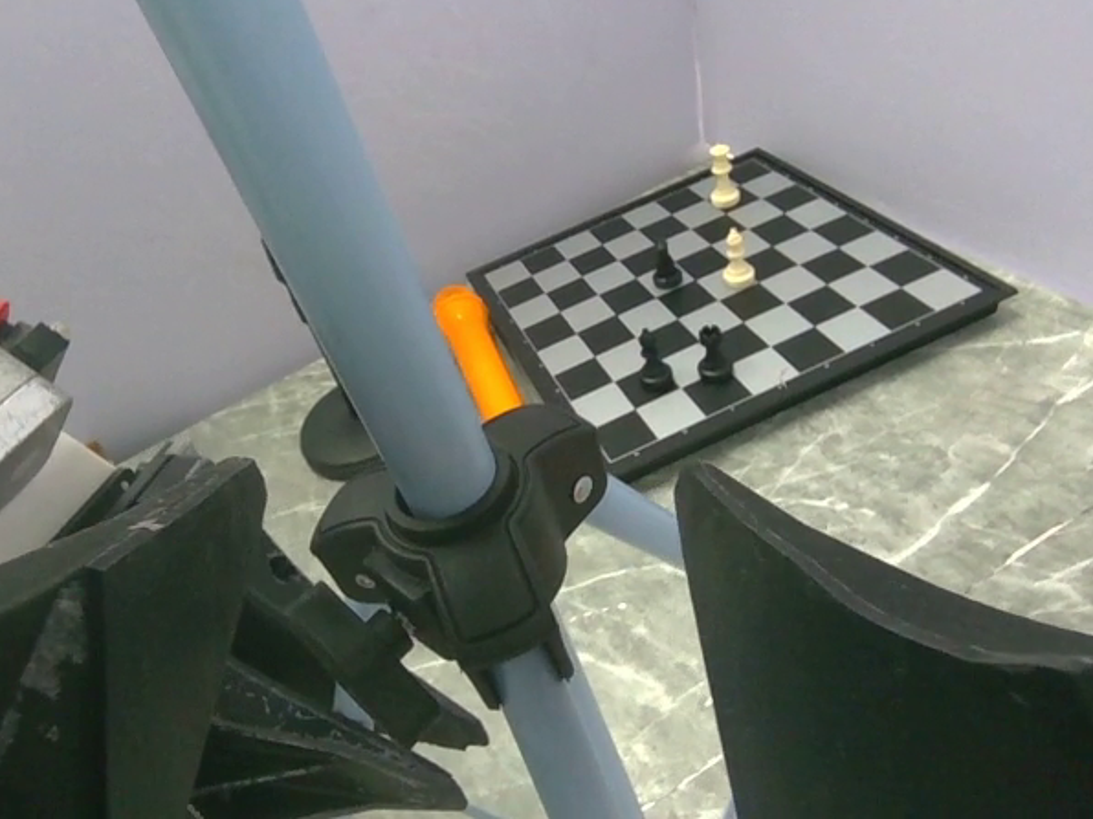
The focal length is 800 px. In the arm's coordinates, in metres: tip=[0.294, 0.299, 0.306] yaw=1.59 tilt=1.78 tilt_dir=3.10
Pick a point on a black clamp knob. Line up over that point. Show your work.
Black clamp knob: pixel (466, 572)
Where the gripper would land: (464, 475)
Gap right in the image ≈ -0.004 m
Gap up in the image ≈ -0.009 m
Image right, in the arm's axes = (cos(yaw), sin(yaw)) = (cos(1.59), sin(1.59)) = (-0.019, 1.000)
Image up, in the arm's axes = (-sin(yaw), cos(yaw)) = (-1.000, -0.019)
Move = gap right × image right + gap up × image up = -0.004 × (-0.019, 1.000) + (-0.009) × (-1.000, -0.019) = (0.009, -0.004) m
Target = tip + move = (0.294, 0.299) + (0.009, -0.004) = (0.303, 0.295) m
Length of the move = √(0.009² + (-0.004)²) = 0.010 m
Lined up already (within 0.02 m)? 0.010 < 0.02, so yes
